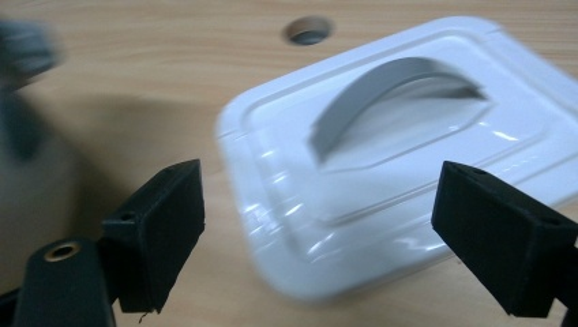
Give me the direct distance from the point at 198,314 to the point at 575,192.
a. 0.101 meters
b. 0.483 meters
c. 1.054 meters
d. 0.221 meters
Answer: d
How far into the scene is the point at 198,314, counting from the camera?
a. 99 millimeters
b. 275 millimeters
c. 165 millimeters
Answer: c
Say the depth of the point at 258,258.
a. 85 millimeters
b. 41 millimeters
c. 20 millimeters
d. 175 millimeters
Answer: d
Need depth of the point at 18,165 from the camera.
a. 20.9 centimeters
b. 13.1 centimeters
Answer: b
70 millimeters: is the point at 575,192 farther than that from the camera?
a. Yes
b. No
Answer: a
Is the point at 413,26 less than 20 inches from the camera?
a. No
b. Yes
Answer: b
